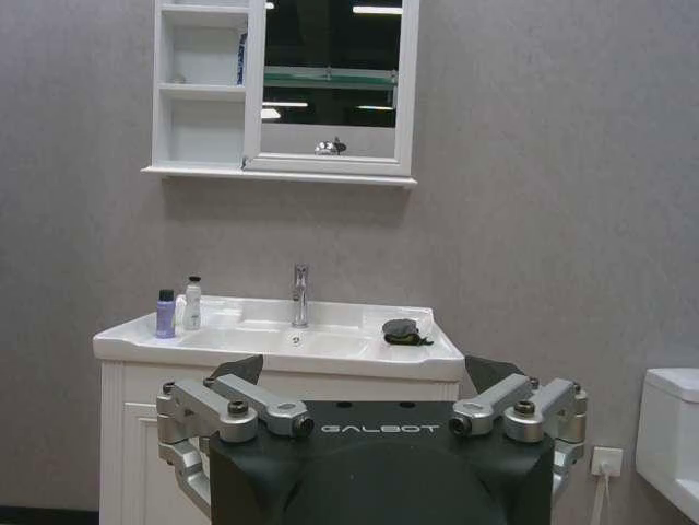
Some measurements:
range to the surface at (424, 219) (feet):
4.3
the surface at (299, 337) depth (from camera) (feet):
4.0
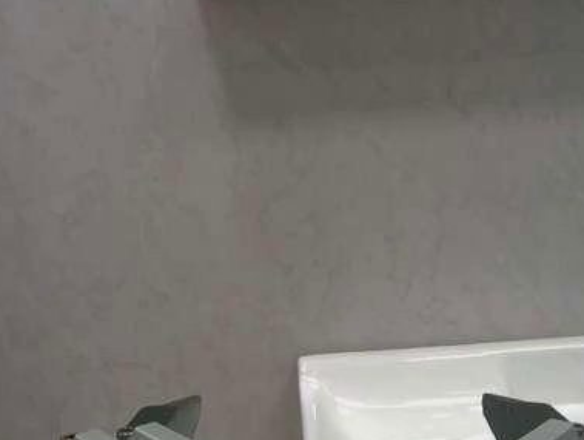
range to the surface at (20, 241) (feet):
2.0
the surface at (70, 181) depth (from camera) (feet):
2.0
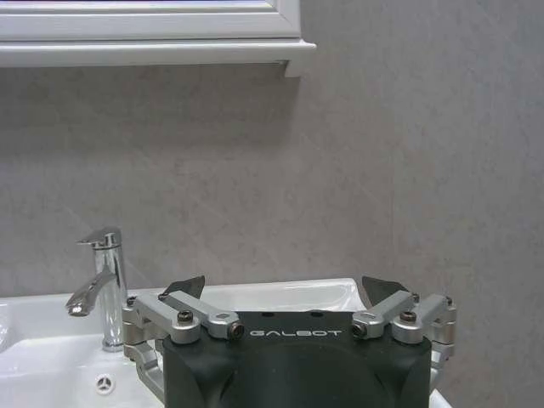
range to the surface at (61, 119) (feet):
1.8
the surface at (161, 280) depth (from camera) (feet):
2.0
